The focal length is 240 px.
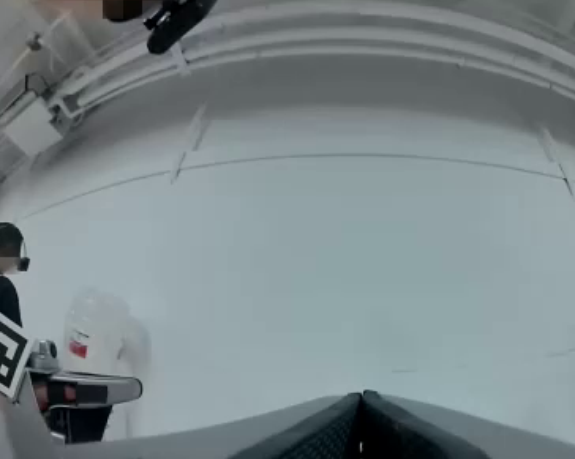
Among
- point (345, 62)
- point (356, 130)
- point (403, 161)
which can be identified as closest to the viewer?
point (403, 161)

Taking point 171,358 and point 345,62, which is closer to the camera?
point 171,358

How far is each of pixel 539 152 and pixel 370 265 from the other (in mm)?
1555

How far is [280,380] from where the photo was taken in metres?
0.814

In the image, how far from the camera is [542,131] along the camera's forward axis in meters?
1.119

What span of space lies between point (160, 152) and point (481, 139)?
6.972 ft

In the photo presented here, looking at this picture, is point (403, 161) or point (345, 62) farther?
point (345, 62)

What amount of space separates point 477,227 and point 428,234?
27.1cm

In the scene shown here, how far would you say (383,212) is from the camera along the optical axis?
1053 millimetres

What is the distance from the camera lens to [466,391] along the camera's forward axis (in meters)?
0.586

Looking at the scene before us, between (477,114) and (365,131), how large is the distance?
90.3 centimetres

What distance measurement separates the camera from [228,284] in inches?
41.79

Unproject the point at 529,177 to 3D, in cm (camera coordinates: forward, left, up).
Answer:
(96.1, -140.5, 40.0)

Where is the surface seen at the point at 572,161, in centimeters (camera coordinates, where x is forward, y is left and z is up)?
(94.2, -197.9, 64.6)

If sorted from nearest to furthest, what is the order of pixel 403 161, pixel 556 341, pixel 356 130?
pixel 556 341
pixel 403 161
pixel 356 130

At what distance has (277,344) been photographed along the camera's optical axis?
88.5cm

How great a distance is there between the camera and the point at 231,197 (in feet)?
4.251

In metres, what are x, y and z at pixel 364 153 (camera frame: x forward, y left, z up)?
(1.246, -0.395, 0.424)

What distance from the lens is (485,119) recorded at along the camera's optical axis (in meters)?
1.281

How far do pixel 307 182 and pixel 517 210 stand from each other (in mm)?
1145

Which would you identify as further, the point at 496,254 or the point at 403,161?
the point at 403,161

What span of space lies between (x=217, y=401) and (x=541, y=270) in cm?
160.5

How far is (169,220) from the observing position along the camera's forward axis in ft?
4.378
